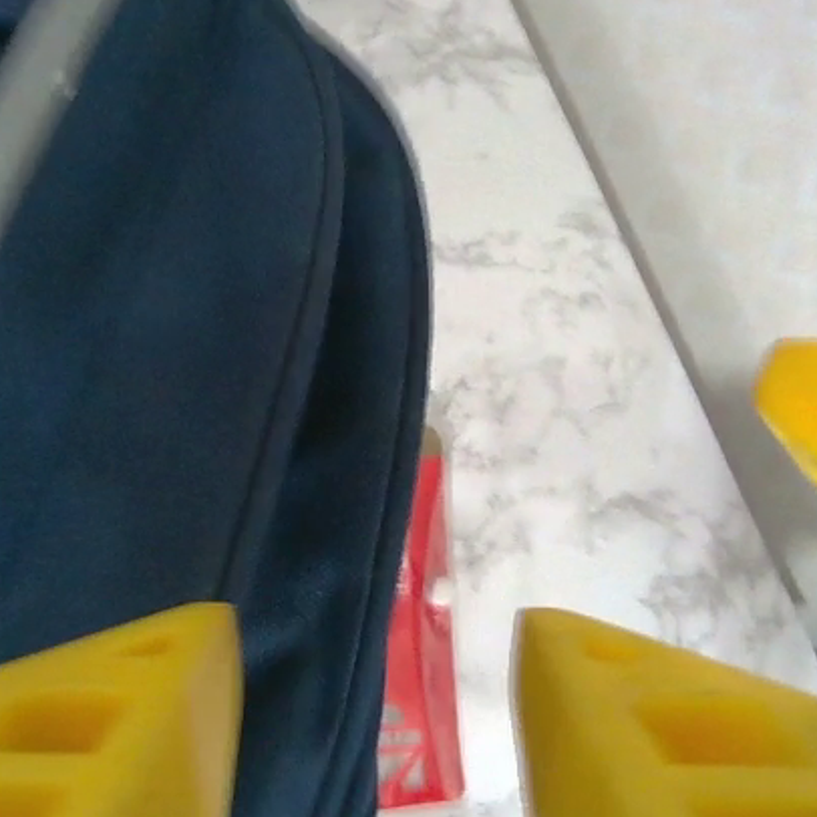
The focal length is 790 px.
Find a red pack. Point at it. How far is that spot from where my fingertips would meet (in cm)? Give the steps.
Where the fingertips would meet: at (377, 648), depth: about 9.5 cm
Red pack: at (419, 749), depth: about 32.2 cm
Forward = object depth - fingertip depth = 32.2 - 9.5 = 22.7 cm
Right of the fingertips: about 2.0 cm
Down from the fingertips: about 11.3 cm
Total distance = sqrt(forward^2 + right^2 + down^2) = sqrt(22.7^2 + 2.0^2 + 11.3^2) = 25.4 cm
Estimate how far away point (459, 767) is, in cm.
33.4
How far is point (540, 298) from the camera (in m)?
0.464
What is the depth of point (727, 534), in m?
0.508
